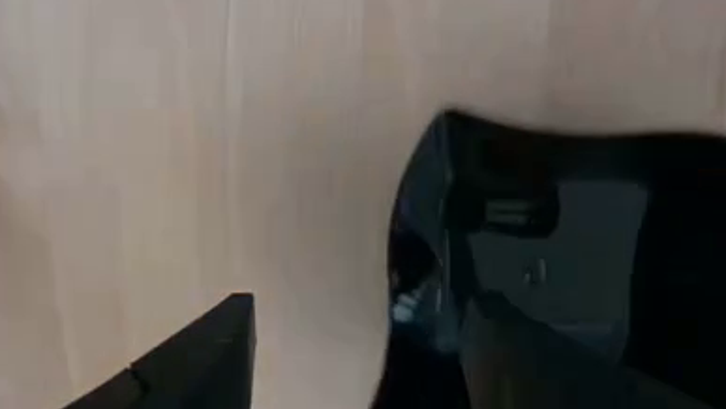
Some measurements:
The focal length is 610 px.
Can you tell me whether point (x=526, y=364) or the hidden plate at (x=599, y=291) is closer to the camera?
point (x=526, y=364)
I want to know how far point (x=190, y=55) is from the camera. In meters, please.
about 0.170 m
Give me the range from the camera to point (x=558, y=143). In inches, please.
about 6.8 in
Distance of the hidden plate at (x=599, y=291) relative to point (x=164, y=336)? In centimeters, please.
about 13.1 cm
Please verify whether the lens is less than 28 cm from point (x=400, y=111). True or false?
true
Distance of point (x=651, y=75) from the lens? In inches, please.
about 7.0 in
